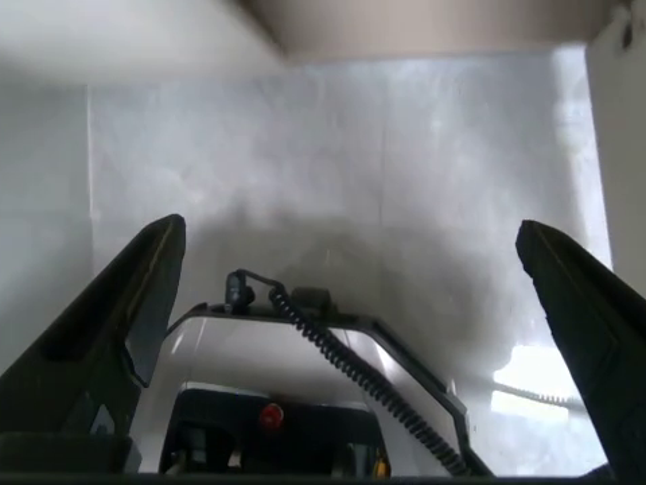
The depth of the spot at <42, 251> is 794 millimeters.
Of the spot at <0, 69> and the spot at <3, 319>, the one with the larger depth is the spot at <3, 319>.
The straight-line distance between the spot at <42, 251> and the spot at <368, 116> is 630 millimeters.
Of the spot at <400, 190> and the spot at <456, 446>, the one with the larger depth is the spot at <400, 190>.
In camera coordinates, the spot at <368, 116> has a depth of 717 millimeters.
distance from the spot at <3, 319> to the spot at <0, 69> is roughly 411 millimeters
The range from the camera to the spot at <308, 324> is 503 millimeters.
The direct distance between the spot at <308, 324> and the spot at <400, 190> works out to 317 millimeters.
